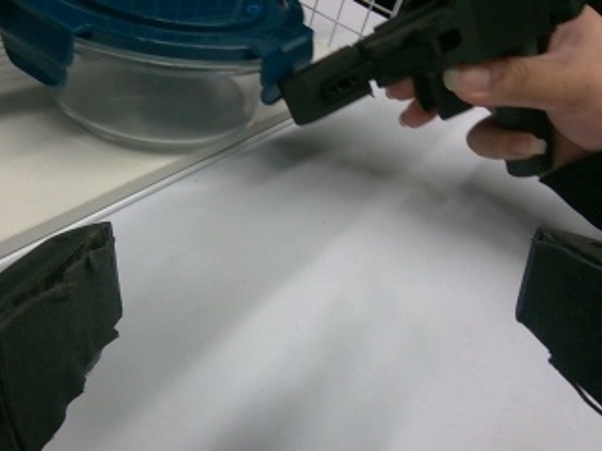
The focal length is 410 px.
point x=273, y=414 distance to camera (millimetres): 156
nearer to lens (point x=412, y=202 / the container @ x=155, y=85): container @ x=155, y=85
